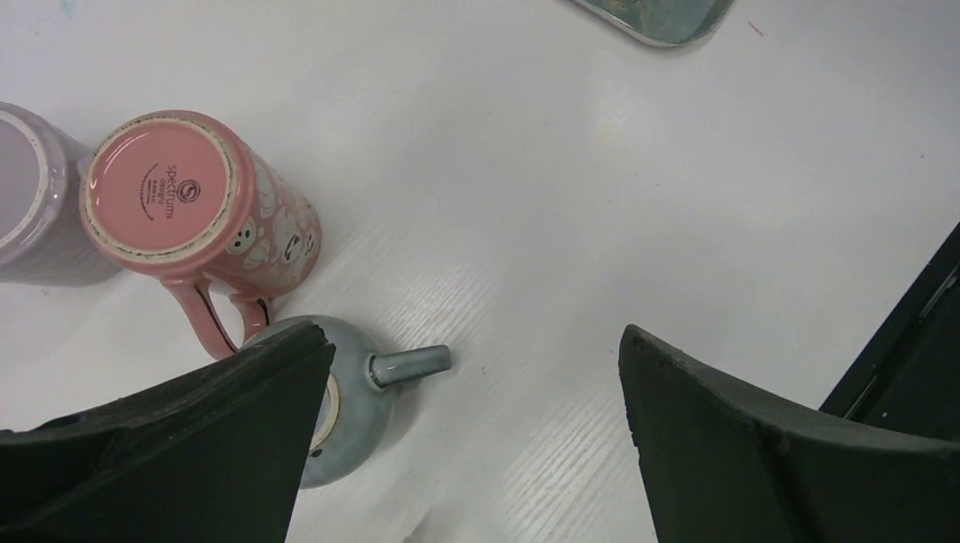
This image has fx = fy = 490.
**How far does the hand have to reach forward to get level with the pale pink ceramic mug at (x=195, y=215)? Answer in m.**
0.091

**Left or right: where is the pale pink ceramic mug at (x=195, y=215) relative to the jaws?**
left

